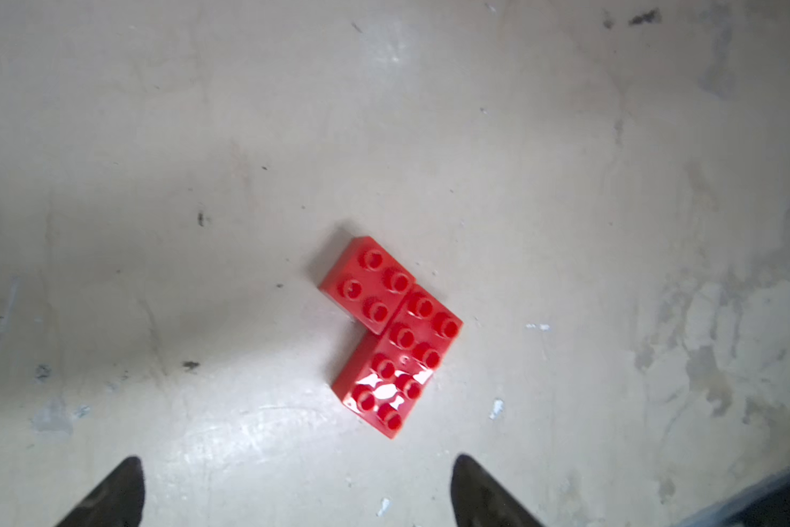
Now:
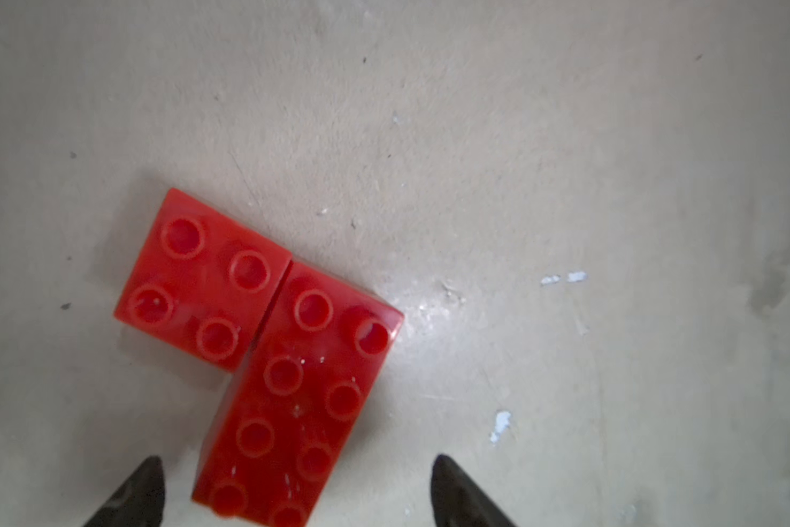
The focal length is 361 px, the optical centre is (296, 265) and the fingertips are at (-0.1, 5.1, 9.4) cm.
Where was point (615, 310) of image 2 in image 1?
[563, 351]
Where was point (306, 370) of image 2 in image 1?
[417, 338]
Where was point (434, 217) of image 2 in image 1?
[474, 278]
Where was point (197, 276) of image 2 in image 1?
[374, 280]
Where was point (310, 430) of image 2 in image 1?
[413, 372]
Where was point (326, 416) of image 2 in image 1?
[421, 367]
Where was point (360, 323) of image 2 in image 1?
[445, 320]
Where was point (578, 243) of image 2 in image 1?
[546, 308]
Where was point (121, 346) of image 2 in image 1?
[302, 314]
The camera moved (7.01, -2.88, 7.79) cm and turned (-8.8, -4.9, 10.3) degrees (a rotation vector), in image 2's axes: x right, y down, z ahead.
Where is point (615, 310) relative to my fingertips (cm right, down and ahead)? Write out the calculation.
In image 1: (563, 351)
Lens distortion: small, but non-square pixels can throw off triangulation
Estimated depth ≈ 11.9 cm
Right of the camera = (x - centre x) · depth / focal length = (615 - 296) · 11.9 / 361 = 10.5 cm
Down from the camera = (y - centre y) · depth / focal length = (310 - 265) · 11.9 / 361 = 1.5 cm
From the fingertips = (right, down, depth) - fingertips = (10.5, 1.5, 11.9) - (-0.1, 5.1, 9.4) = (10.6, -3.6, 2.5) cm
Between the fingers? no
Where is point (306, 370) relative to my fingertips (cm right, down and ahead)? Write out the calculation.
In image 1: (417, 338)
Lens distortion: small
With the camera's turn undone = (417, 338) rotated by (8.8, 4.9, -10.3) degrees = (457, 257)
Parallax in x = 457 - 306 = 151 px
Pixels from centre = 457 - 296 = 161 px
Depth = (focal length · move right - pixels from centre · move ahead) / parallax = (361 · 7.01 - 161 · 7.79) / 151 = (2530.61 - 1254.19) / 151 = 1276.42 / 151 = 8.5 cm
Right of the camera ≈ 0.2 cm
Down from the camera ≈ 2.3 cm
From the fingertips = (right, down, depth) - fingertips = (0.2, 2.3, 8.5) - (-0.1, 5.1, 9.4) = (0.3, -2.8, -0.9) cm
Between the fingers? no
